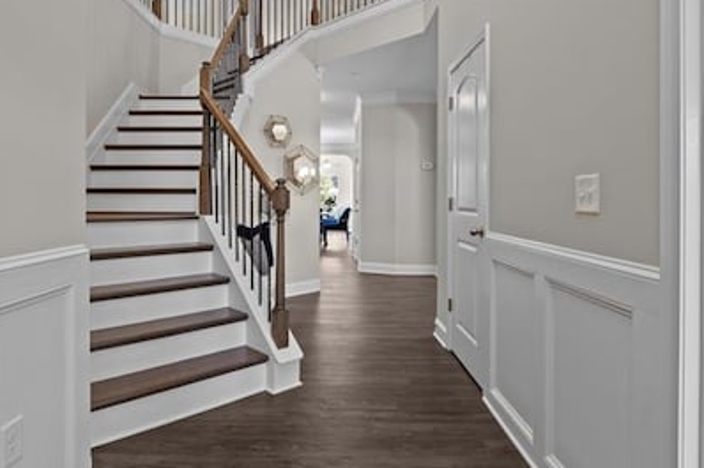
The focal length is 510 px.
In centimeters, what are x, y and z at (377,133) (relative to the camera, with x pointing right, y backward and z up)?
(38, -776, 155)

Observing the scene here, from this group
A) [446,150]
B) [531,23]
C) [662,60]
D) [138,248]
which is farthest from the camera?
[446,150]

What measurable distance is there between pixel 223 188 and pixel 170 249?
2.25 ft

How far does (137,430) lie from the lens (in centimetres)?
239

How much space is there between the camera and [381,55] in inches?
227

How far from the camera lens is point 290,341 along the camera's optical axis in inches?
121

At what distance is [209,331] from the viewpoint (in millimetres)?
2890

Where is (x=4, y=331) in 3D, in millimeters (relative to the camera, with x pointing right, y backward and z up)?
(-989, -1437, -274)

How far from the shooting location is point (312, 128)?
6.13m

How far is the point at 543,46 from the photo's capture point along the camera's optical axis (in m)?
2.05

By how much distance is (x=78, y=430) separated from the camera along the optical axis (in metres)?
1.87

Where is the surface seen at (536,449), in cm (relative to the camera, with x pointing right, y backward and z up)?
(73, -212, -86)

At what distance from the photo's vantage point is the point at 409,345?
395 cm

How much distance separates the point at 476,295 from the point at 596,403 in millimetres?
1424

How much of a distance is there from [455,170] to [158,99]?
11.6ft

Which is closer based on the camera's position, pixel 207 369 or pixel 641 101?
pixel 641 101

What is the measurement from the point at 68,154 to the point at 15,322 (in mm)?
603

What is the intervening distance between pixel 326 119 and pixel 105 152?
616 centimetres

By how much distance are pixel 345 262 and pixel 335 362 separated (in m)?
5.83

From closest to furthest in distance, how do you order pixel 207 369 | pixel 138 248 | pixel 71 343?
1. pixel 71 343
2. pixel 207 369
3. pixel 138 248

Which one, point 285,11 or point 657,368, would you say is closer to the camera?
point 657,368

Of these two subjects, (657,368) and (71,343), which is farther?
(71,343)

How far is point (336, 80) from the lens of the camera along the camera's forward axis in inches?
272
